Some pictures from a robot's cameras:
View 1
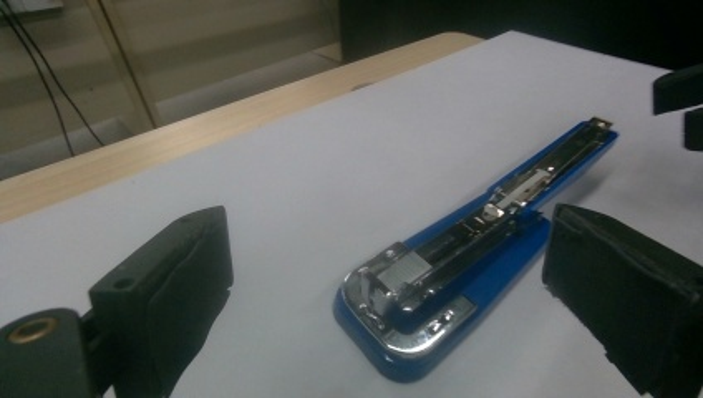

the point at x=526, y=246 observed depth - 20.0 centimeters.
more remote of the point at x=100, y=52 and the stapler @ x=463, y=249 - The point at x=100, y=52.
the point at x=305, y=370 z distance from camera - 16.1 centimeters.
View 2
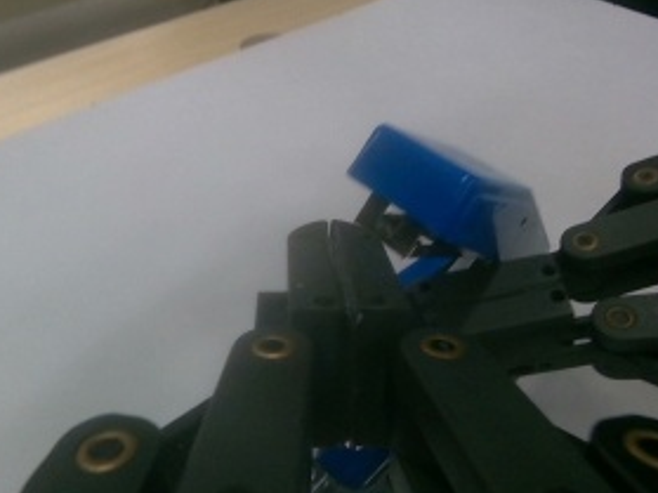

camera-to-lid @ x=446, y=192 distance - 9.9 centimeters.
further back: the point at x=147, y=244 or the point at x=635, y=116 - The point at x=635, y=116.
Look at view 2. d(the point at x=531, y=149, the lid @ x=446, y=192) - 20.5 centimeters.
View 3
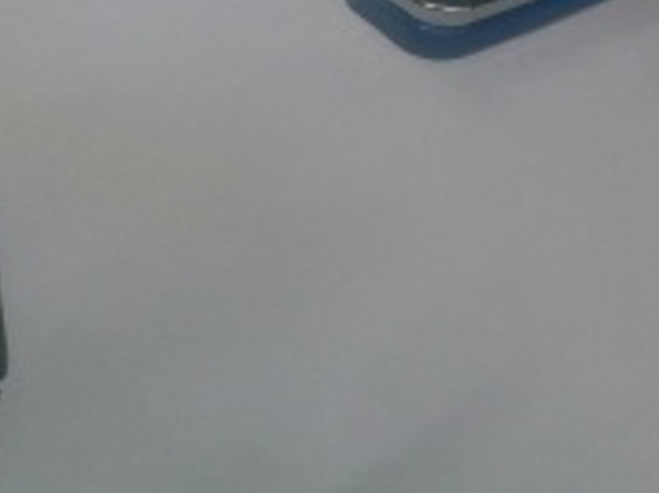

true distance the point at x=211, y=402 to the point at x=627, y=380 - 9.2 centimeters.
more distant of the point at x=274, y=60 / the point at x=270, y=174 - The point at x=274, y=60.
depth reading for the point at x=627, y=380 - 18.3 centimeters.
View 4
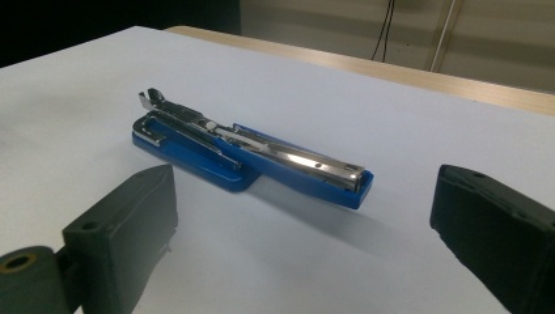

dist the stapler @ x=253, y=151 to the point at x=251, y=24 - 161.0 centimeters.
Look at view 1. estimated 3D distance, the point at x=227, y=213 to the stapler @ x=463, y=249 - 15.2 centimeters.
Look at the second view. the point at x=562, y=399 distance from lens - 18.1 centimeters.
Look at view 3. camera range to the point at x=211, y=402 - 17.4 centimeters.
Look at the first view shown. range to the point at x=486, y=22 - 80.8 centimeters.
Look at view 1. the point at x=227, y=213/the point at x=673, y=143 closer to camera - The point at x=227, y=213.
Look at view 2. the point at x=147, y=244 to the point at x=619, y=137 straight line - 25.9 centimeters.
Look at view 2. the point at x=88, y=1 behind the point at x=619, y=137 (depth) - 102.4 centimeters.
